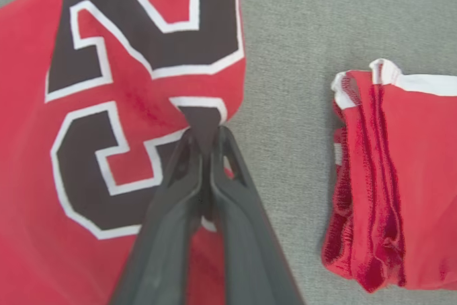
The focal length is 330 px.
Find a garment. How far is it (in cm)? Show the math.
Location: (412, 228)
Edge pixels: (407, 75), (411, 288)
Apparent size = √((411 − 407)² + (288 − 75)²) = 213 px
Real size ≈ 14.8 cm
Depth = focal length × real size / apparent size = 330 × 14.8 / 213 = 22.9 cm
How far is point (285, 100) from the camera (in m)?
0.250
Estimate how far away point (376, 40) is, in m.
0.283
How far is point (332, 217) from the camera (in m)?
0.241
